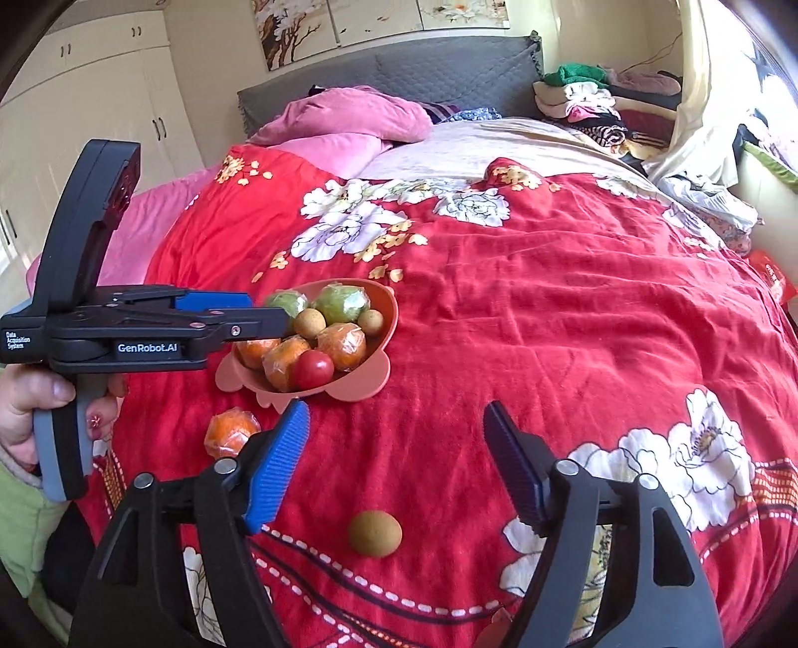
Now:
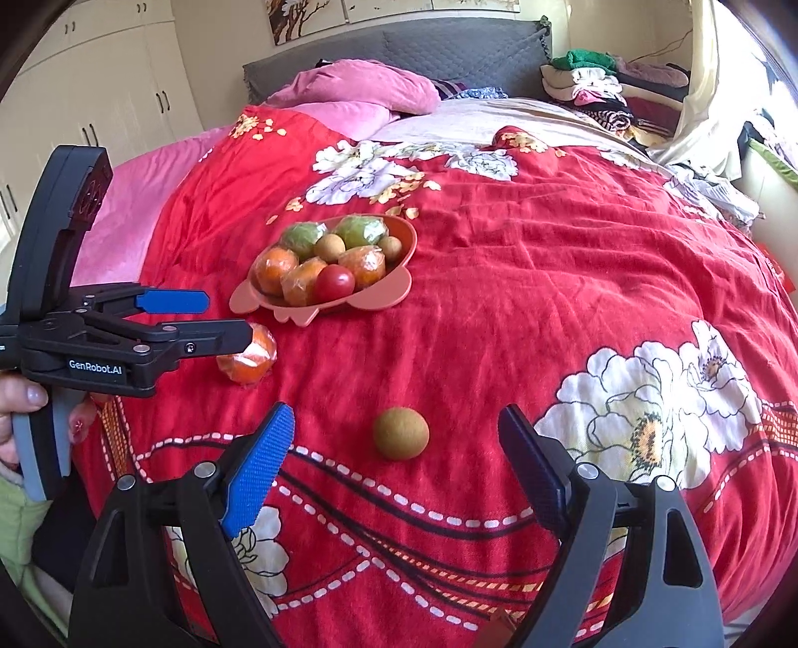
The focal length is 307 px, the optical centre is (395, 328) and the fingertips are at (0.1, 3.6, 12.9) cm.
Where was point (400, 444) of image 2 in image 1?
[373, 545]
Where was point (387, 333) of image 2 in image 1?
[365, 428]
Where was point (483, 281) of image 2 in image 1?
[464, 366]
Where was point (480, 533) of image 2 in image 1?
[447, 620]
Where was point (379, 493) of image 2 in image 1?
[356, 583]
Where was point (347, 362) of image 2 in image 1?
[327, 455]
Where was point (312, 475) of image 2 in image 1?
[298, 560]
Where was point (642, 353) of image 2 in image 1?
[628, 443]
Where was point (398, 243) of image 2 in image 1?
[379, 318]
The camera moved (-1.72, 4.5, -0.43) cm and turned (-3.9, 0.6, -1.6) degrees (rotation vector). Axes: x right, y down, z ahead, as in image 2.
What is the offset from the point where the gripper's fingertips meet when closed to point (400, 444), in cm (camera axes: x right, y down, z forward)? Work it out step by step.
In image 1: (373, 545)
Lens distortion: too large to triangulate
Depth by eye ≈ 13.3 cm
Right of the camera ≈ 0.2 cm
Down from the camera ≈ 5.3 cm
From the fingertips = (right, down, depth) - fingertips = (0.2, 5.3, 13.3) - (0.1, 3.6, 12.9) = (0.1, 1.7, 0.4) cm
If I closed now, would that point be between the fingertips? maybe
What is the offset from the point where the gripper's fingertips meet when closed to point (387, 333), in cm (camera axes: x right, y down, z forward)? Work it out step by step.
In image 1: (365, 428)
Lens distortion: small
With the camera's turn undone = (365, 428) rotated by (3.9, -0.6, 1.6) degrees = (360, 405)
Parallax in y = 405 - 333 = 72 px
Pixels from centre = 405 - 328 = 77 px
Depth = (focal length · move down - pixels from centre · move ahead) / parallax = (307 · 4.5 - 77 · (-0.43)) / 72 = (1381.5 - (-33.11)) / 72 = 1414.61 / 72 = 19.6 cm
Right of the camera = (x - centre x) · depth / focal length = (387 - 395) · 19.6 / 307 = -0.5 cm
Down from the camera = (y - centre y) · depth / focal length = (333 - 328) · 19.6 / 307 = 0.3 cm
From the fingertips = (right, down, depth) - fingertips = (-0.5, 0.3, 19.6) - (0.1, 3.6, 12.9) = (-0.6, -3.3, 6.7) cm
If I closed now, would that point be between the fingertips? no
